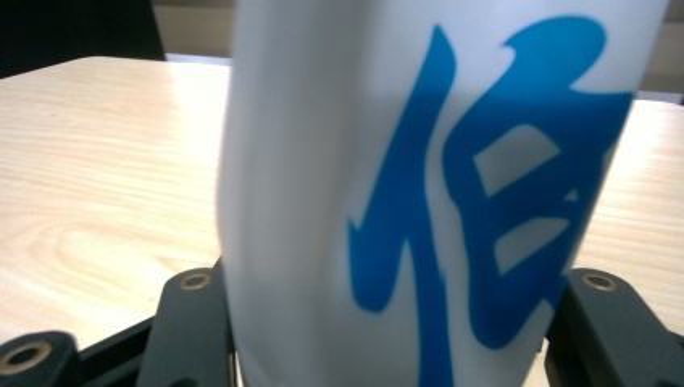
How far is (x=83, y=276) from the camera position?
18.0 cm

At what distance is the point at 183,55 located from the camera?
65.91 inches

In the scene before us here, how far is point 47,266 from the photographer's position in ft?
0.61

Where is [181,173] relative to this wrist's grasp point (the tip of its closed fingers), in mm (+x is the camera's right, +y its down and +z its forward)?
(-128, -24, 149)

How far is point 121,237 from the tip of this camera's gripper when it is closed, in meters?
0.17

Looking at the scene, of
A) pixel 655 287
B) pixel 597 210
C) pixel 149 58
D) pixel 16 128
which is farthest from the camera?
pixel 149 58

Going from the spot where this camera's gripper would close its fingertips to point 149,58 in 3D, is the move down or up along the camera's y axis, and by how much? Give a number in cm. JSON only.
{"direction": "up", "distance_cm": 49.6}

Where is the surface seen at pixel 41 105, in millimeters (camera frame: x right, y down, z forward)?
(-321, -96, 372)

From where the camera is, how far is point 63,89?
1.352 ft

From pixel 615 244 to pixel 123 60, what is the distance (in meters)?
0.62

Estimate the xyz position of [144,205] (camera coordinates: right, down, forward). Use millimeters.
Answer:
(-129, 7, 229)

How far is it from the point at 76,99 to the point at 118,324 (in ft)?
1.13

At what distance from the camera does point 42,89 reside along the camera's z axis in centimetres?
41.2

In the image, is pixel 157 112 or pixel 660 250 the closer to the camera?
pixel 660 250

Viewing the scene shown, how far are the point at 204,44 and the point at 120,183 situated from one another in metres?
1.62

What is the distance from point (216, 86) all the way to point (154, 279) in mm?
302

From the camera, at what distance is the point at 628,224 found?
209 mm

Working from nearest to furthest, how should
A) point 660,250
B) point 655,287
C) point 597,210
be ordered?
point 655,287 → point 660,250 → point 597,210

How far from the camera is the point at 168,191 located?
0.24 m

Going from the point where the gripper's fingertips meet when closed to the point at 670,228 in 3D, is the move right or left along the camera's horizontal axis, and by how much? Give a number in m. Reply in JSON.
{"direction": "right", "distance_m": 0.186}

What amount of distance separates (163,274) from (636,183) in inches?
12.21

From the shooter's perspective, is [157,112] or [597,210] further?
[157,112]

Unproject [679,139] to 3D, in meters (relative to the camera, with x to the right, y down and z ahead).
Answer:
(0.290, -0.048, 0.298)

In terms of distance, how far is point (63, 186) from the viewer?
9.86 inches

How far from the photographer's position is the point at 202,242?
19.9cm

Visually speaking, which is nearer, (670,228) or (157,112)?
(670,228)

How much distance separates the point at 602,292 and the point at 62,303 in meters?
0.21
